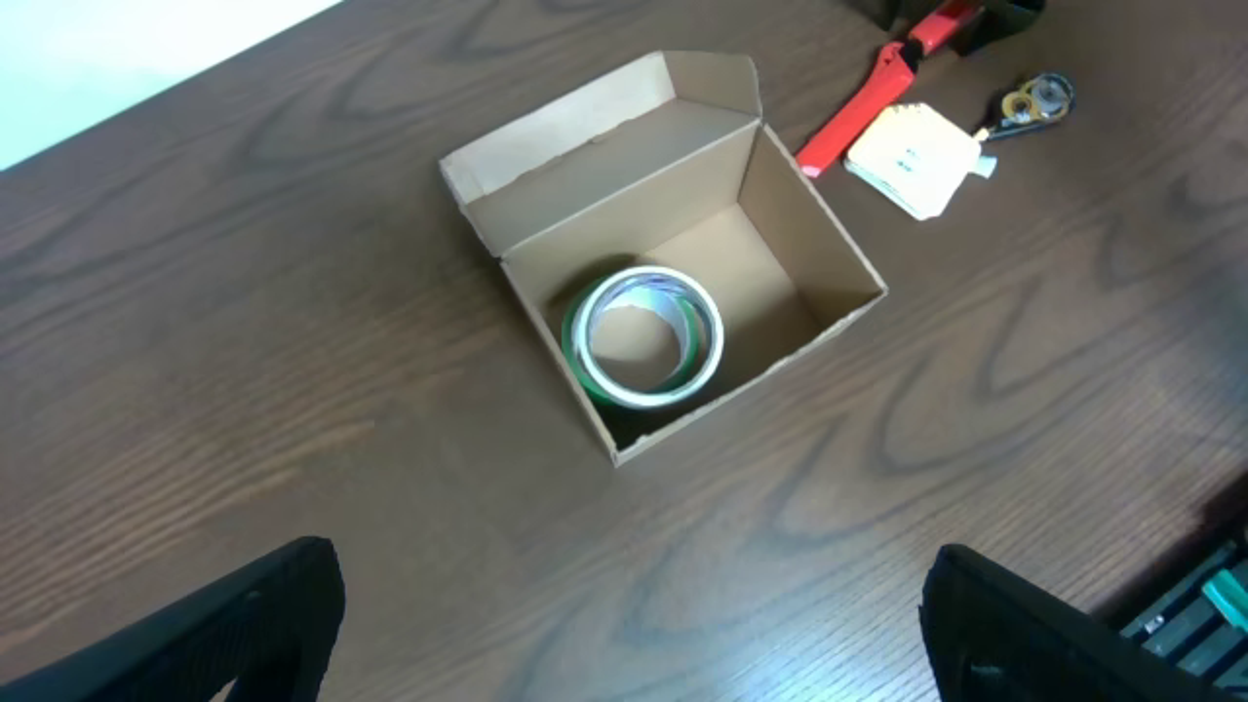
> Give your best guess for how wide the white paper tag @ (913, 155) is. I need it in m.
0.083 m
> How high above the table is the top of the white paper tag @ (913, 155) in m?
0.020 m
